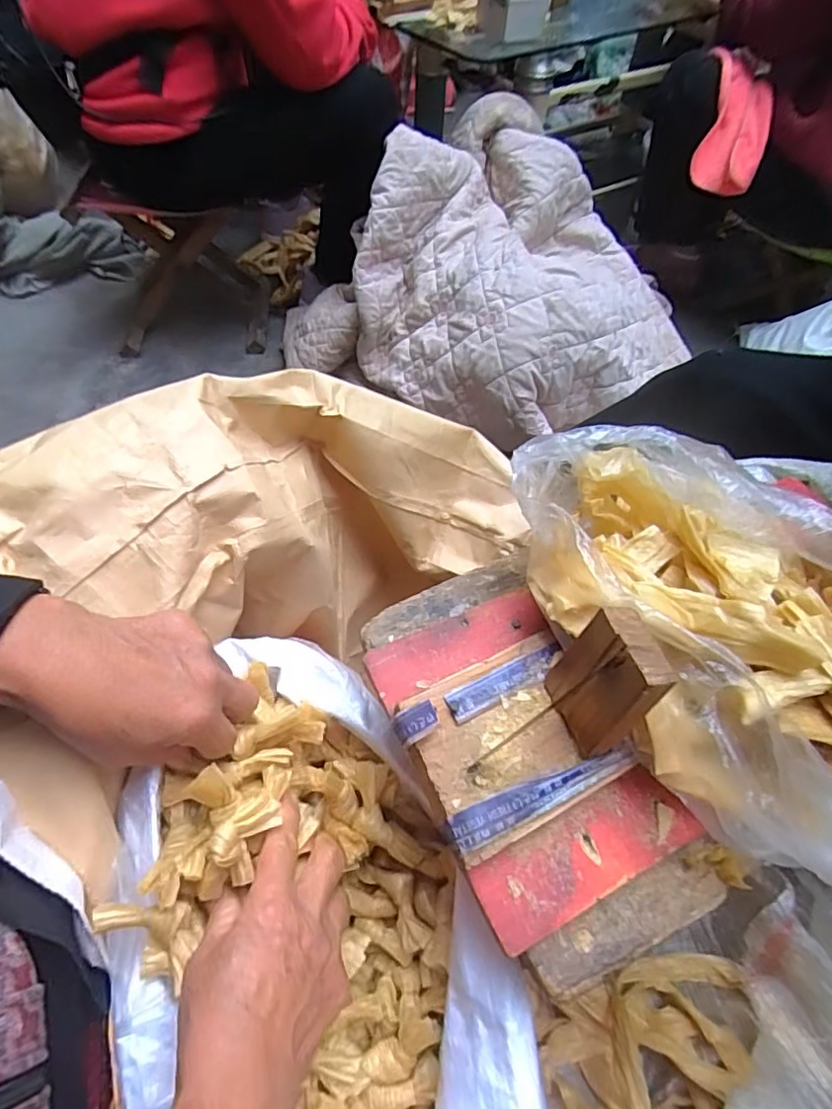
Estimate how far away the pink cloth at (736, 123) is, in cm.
111.1
